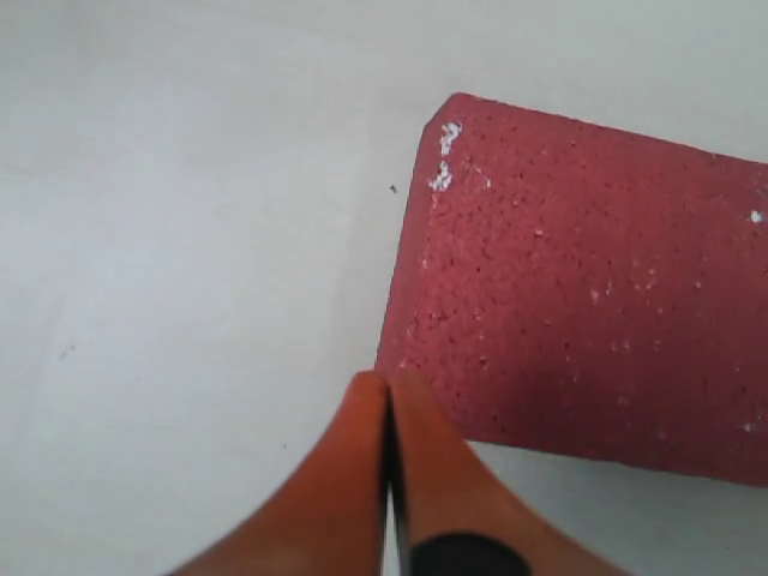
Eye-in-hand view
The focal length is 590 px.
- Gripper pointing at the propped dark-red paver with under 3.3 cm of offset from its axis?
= no
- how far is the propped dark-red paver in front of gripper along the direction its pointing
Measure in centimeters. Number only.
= 8.8
